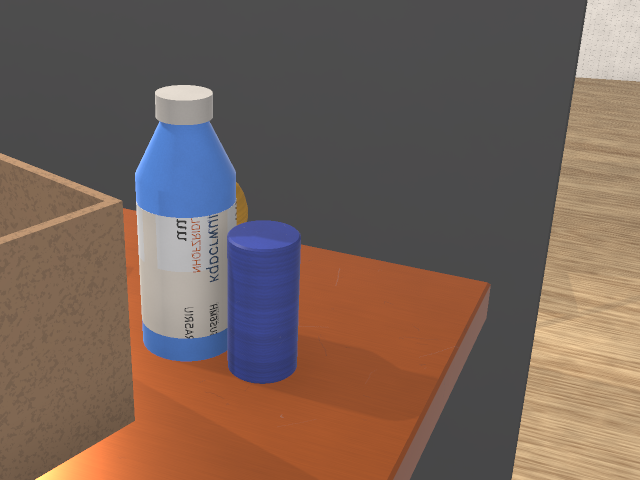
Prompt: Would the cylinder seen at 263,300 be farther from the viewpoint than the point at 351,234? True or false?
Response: False.

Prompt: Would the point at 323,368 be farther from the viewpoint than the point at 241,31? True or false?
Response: False.

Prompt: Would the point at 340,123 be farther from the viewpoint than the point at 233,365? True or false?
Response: True.

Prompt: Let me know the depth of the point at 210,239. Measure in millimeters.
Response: 482 millimetres.

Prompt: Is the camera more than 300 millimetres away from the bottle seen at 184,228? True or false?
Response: True.

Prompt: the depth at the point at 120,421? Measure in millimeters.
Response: 448 millimetres.

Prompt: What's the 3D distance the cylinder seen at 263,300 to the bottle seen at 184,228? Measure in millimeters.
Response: 56 millimetres.

